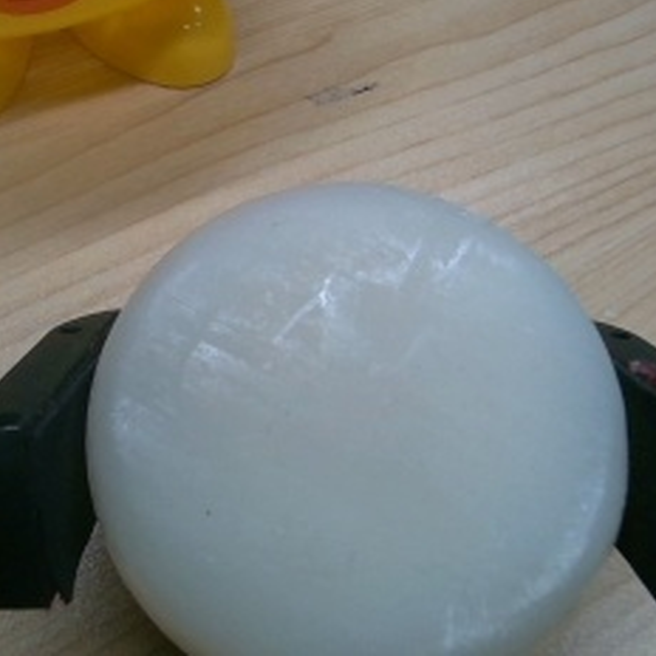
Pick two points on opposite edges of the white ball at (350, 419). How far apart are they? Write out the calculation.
True size ≈ 6.3 cm
Edge pixels: (91, 419), (623, 419)
Size in the image = 623 - 91 = 532 px
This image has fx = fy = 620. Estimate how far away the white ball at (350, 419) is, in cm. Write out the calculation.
Depth = focal length × true size / size in the image = 620 × 6.3 / 532 = 7.3 cm
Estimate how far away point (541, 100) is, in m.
0.158
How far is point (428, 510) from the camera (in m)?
0.065
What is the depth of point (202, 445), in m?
0.068
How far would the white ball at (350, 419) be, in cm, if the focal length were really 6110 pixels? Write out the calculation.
Depth = focal length × true size / size in the image = 6110 × 6.3 / 532 = 72.4 cm
